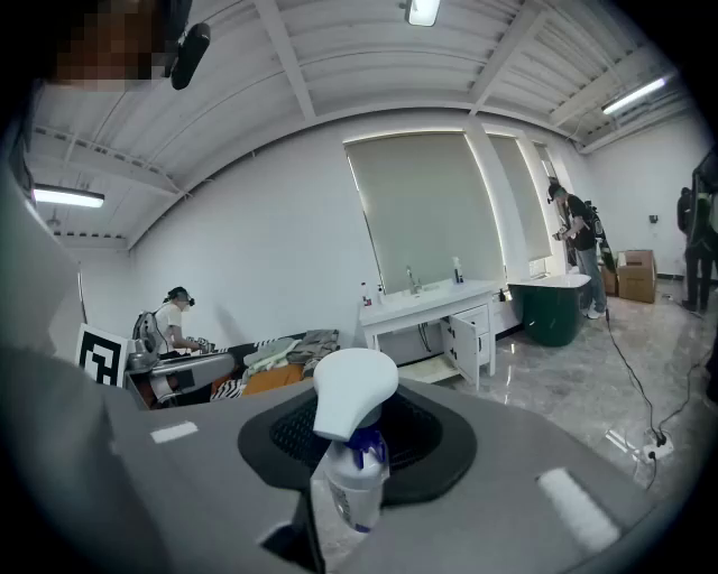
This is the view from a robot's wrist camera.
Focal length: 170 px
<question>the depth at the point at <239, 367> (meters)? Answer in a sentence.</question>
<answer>In this image, the depth of the point at <239, 367> is roughly 1.438 m.</answer>
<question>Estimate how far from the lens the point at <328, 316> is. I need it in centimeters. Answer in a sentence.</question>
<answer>The estimated depth of the point at <328, 316> from the camera is 155.4 cm.</answer>
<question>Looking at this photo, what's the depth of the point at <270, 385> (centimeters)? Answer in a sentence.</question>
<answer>The range from the camera to the point at <270, 385> is 99.1 cm.</answer>
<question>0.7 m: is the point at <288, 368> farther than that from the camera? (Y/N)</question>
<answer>Y</answer>
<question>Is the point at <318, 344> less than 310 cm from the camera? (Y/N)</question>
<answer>Y</answer>
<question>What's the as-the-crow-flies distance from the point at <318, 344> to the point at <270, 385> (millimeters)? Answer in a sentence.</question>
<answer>In the real scene, the point at <318, 344> and the point at <270, 385> are separated by 455 mm, point to point.</answer>
